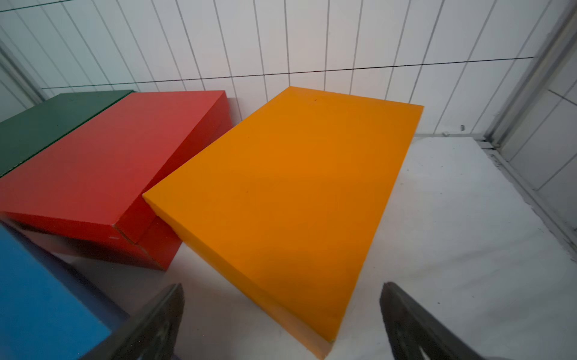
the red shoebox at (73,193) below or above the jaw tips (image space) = above
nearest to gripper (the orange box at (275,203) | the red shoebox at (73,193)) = orange box
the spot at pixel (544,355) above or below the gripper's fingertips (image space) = below
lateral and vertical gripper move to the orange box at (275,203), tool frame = 9 mm to the left, 30 mm down
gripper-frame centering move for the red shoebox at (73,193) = 275 mm to the left, 44 mm down
